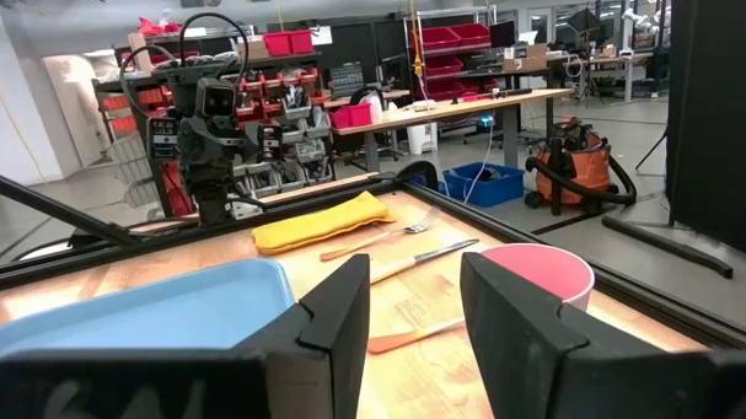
TCP to the pink cup along tool axis = 5.5 inches.
depth reading for the knife at (391, 269) = 19.1 inches.
EE-frame vertical error the knife at (391, 269) = 7.7 inches down.
lateral correction for the pink cup = Right.
